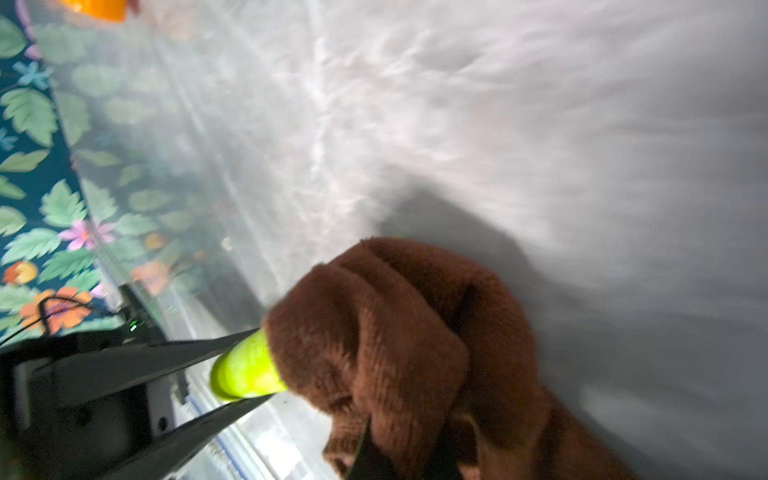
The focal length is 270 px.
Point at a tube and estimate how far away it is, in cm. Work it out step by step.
Position in the image: (247, 370)
Edges: (232, 348), (252, 397)
Apparent span = sqrt((252 - 232)^2 + (397 - 348)^2) = 53 px
Real span ≈ 2.7 cm
Distance from the camera = focal length * real span / apparent span = 270 * 2.7 / 53 = 13.8 cm
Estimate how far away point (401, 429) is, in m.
0.06
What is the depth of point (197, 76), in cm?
13.9
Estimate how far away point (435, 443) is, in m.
0.07
